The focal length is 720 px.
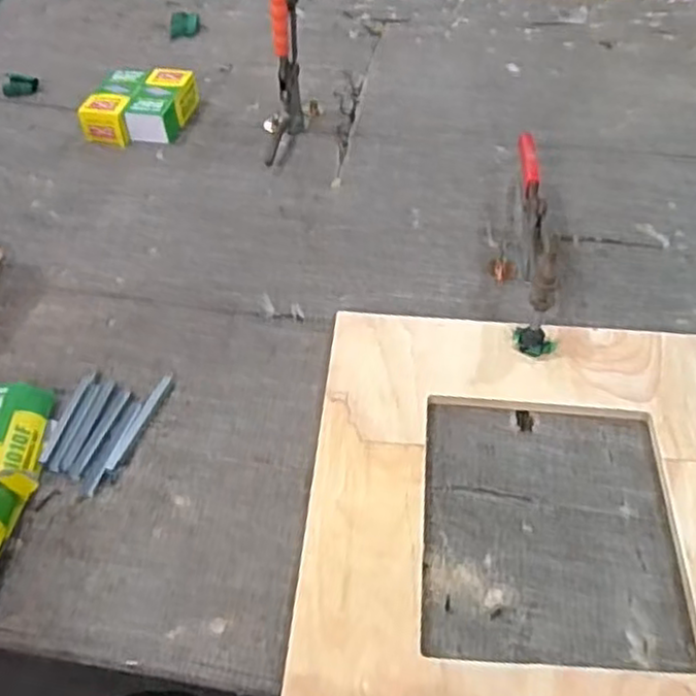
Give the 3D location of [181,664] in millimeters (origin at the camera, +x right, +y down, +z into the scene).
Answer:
(-128, 240, 576)

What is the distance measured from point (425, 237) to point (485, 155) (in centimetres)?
17.8

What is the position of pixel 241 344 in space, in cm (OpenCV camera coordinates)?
(-11.4, -0.5, 77.5)

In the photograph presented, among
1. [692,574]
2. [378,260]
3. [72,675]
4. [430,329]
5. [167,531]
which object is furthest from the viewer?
[72,675]

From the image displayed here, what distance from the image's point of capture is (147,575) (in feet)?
2.028

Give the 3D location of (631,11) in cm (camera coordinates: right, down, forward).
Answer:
(48.4, -57.6, 119.8)

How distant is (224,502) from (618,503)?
0.343 meters

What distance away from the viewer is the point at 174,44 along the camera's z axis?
1.187m

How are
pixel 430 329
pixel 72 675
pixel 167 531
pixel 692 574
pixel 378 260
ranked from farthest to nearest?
pixel 72 675
pixel 378 260
pixel 430 329
pixel 167 531
pixel 692 574

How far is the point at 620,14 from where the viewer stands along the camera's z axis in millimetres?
1196

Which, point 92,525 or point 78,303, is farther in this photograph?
point 78,303

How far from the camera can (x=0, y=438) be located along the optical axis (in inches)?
27.07

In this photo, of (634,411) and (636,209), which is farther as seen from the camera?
(636,209)

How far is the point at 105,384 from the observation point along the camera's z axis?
73.8 cm

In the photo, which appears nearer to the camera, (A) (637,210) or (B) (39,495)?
(B) (39,495)

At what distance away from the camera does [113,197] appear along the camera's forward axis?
0.939 meters

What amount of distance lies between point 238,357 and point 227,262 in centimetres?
15.0

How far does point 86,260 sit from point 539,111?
65.4 cm

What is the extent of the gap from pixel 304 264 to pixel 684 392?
42.7 cm

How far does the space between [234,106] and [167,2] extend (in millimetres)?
366

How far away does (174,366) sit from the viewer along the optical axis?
758 millimetres

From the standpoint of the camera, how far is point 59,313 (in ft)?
2.675

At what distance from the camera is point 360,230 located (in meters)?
0.884
